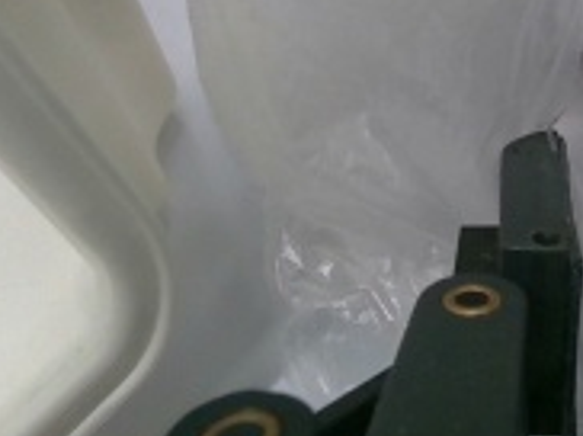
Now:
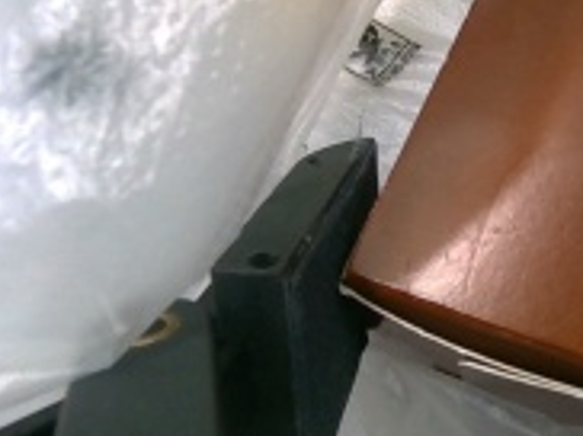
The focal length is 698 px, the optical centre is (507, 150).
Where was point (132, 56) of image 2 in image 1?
out of view
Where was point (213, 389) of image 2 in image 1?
on the gripper
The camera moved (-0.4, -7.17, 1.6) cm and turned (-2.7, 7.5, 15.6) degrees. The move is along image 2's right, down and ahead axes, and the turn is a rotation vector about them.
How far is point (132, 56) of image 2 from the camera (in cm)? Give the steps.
Match in image 1: out of view, so can't triangulate
Estimated depth ≈ 12.4 cm
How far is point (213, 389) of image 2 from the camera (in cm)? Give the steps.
Match in image 1: it moves with the camera, so can't triangulate
Estimated depth ≈ 5.8 cm
